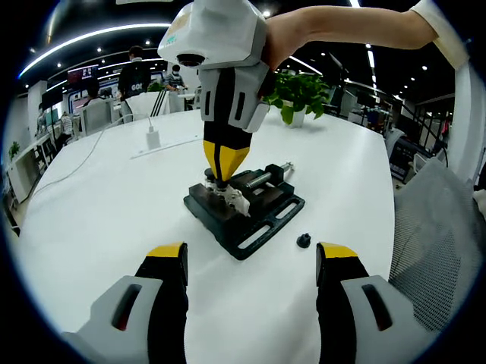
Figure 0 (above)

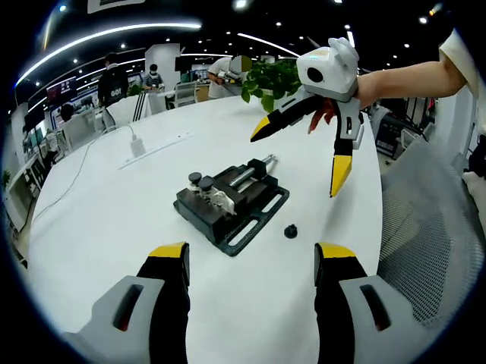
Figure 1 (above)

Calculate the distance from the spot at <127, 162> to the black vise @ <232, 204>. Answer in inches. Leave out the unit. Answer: 15.1
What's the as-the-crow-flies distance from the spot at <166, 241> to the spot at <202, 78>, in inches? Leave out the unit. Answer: 229.6
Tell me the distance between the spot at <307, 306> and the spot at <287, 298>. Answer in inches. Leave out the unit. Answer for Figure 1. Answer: 1.0
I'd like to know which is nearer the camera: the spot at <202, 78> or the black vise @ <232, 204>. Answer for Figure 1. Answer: black vise @ <232, 204>
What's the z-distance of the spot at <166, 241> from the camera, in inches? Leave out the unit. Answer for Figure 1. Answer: 7.4
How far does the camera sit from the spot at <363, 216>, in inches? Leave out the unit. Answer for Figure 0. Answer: 9.1
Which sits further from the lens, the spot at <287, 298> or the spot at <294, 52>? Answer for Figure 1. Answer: spot at <294, 52>
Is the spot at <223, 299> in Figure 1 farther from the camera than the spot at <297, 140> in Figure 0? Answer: No.
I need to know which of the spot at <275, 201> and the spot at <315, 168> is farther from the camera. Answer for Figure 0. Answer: spot at <315, 168>
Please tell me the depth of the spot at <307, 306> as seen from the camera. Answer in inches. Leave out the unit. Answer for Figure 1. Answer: 4.8
